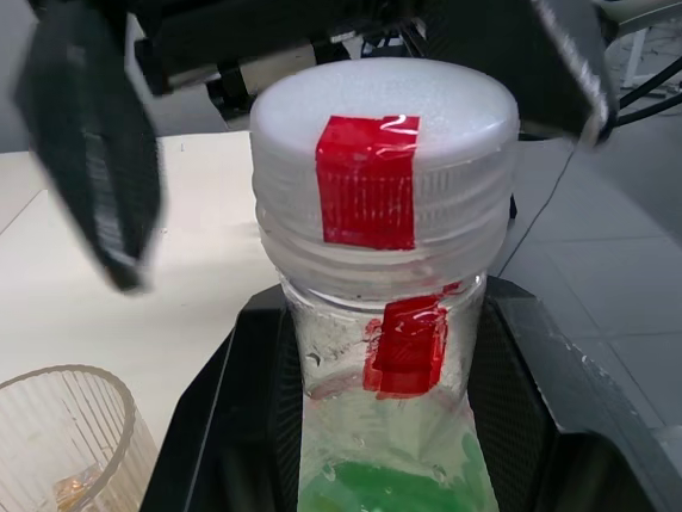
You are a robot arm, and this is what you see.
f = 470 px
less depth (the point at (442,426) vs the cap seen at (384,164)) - the cap seen at (384,164)
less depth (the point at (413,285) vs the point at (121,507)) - the point at (413,285)
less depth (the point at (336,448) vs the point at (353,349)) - the point at (353,349)
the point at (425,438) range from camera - 87 mm
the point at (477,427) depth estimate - 81 mm
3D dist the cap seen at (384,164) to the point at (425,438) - 56 mm
